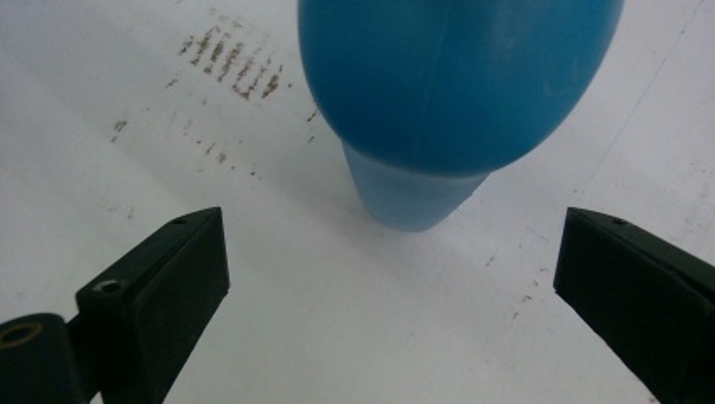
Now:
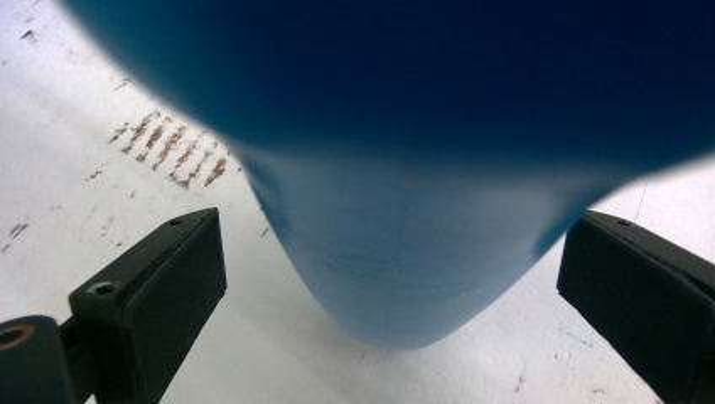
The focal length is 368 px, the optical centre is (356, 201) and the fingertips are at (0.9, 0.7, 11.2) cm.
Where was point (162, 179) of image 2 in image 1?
[227, 90]
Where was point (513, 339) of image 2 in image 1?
[491, 231]
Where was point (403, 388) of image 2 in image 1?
[408, 258]
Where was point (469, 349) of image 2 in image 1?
[458, 235]
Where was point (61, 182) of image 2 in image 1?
[146, 87]
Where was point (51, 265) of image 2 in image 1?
[149, 155]
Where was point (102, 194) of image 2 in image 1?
[179, 100]
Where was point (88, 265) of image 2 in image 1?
[177, 156]
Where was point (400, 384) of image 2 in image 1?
[406, 255]
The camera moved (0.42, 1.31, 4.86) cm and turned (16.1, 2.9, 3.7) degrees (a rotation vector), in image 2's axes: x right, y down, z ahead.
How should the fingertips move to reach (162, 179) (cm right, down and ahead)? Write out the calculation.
Same point in image 1: (227, 90)
Lens distortion: small
With the camera's turn undone = (227, 90) rotated by (-16.1, -2.9, -3.7) degrees = (208, 204)
Shift in x = 208 - 162 = 46 px
Pixels from centre = 208 - 356 = -148 px
Depth = (focal length * move right - pixels from centre * move ahead) / shift = (368 * 0.42 - (-148) * 4.86) / 46 = (154.56 - (-719.28)) / 46 = 873.84 / 46 = 19.0 cm
Right of the camera = (x - centre x) * depth / focal length = (162 - 356) * 19.0 / 368 = -10.0 cm
Down from the camera = (y - centre y) * depth / focal length = (179 - 201) * 19.0 / 368 = -1.1 cm
Offset = (right, down, depth) - fingertips = (-10.0, -1.1, 19.0) - (0.9, 0.7, 11.2) = (-10.9, -1.8, 7.8) cm
Between the fingers? no
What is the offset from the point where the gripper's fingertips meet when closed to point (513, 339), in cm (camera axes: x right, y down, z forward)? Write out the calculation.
Same point in image 1: (491, 231)
Lens distortion: small
With the camera's turn undone = (491, 231) rotated by (-16.1, -2.9, -3.7) degrees = (483, 330)
Shift in x = 483 - 513 = -30 px
Pixels from centre = 483 - 356 = 127 px
Depth = (focal length * move right - pixels from centre * move ahead) / shift = (368 * 0.42 - 127 * 4.86) / (-30) = (154.56 - 617.22) / (-30) = -462.66 / (-30) = 15.4 cm
Right of the camera = (x - centre x) * depth / focal length = (513 - 356) * 15.4 / 368 = 6.6 cm
Down from the camera = (y - centre y) * depth / focal length = (339 - 201) * 15.4 / 368 = 5.8 cm
Offset = (right, down, depth) - fingertips = (6.6, 5.8, 15.4) - (0.9, 0.7, 11.2) = (5.7, 5.1, 4.2) cm
Between the fingers? no
